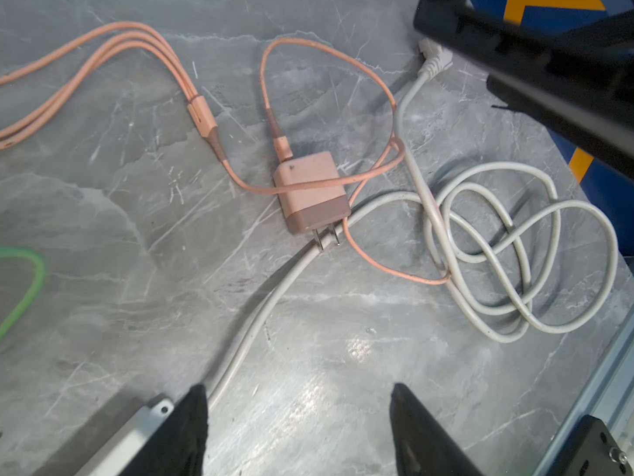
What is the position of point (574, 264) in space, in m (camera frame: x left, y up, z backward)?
(-0.256, -0.024, -0.311)

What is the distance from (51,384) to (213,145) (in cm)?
16.2

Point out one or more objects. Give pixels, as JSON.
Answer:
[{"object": "white cable", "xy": [263, 312]}]

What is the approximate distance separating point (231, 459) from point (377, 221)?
0.18m

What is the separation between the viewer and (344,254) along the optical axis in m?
0.23

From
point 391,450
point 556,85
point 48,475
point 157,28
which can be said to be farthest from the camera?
point 391,450

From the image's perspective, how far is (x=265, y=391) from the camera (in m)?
0.20

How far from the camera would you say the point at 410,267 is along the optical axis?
0.25 m

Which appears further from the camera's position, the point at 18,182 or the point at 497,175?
the point at 497,175

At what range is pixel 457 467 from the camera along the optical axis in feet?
0.21

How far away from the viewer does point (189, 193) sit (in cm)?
19.3

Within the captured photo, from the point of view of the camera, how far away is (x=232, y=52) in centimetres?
21.3

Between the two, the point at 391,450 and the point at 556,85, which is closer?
the point at 556,85

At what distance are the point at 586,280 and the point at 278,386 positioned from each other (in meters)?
0.32

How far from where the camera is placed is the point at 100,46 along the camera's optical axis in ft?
0.59

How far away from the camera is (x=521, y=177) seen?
11.73 inches

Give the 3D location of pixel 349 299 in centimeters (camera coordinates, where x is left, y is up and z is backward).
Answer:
(-2.4, -4.3, -22.5)

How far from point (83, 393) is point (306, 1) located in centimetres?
30.3
